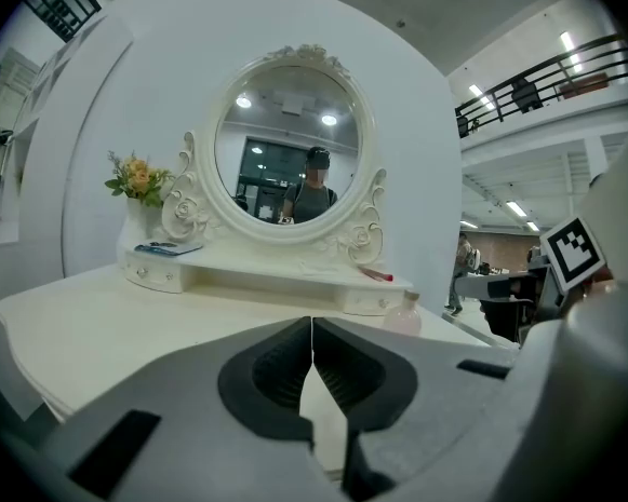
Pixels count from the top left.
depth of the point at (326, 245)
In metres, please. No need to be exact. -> 0.46 m
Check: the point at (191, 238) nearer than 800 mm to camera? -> yes
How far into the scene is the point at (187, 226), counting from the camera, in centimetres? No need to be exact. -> 37 cm
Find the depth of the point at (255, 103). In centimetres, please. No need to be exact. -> 38 cm
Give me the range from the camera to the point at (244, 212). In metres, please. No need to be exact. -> 0.40 m
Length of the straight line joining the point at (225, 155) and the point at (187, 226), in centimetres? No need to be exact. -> 23 cm
